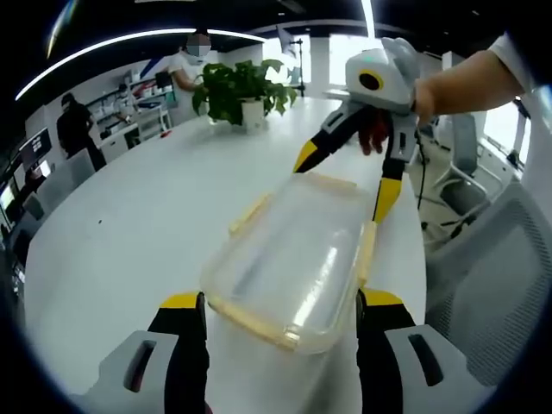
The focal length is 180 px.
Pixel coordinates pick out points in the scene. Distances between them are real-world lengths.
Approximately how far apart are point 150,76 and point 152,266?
18.005ft

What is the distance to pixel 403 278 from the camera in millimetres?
174

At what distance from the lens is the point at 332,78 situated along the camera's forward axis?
4000 millimetres

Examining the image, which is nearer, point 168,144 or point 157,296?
point 157,296

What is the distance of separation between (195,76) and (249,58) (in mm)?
4814

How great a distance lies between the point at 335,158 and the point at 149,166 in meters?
0.547

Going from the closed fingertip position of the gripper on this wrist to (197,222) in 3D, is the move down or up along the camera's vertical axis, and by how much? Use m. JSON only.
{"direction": "up", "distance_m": 0.028}

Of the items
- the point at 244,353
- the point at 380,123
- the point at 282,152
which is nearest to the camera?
the point at 244,353

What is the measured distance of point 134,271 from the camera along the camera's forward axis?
18.6 centimetres

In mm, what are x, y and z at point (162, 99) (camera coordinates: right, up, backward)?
(-3186, 2904, -3533)

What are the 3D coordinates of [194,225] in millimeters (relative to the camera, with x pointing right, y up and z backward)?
(-131, -28, -257)

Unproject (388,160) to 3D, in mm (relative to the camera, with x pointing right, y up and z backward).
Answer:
(107, 46, -154)

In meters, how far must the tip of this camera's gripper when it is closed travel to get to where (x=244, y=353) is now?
0.089

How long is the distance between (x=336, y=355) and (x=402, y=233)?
19.6cm

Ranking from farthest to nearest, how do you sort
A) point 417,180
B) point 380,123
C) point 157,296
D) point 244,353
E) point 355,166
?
point 417,180 > point 355,166 > point 380,123 > point 157,296 > point 244,353

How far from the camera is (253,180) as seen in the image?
1.138ft

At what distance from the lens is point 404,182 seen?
33.6cm

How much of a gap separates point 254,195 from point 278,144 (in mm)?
243

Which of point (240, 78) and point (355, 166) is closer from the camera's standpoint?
point (355, 166)

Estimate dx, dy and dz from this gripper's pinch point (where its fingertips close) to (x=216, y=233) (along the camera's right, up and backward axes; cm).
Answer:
(-8.7, 1.4, -12.1)

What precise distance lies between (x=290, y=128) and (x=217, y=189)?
0.410 meters

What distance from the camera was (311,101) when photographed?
1283 mm

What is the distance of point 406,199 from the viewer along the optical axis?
289mm

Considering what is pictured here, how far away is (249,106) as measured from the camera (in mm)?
526

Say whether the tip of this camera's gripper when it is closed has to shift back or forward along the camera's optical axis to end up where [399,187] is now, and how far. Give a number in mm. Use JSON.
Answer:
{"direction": "forward", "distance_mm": 24}

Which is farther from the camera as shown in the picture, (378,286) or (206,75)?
(206,75)

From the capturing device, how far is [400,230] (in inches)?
9.17
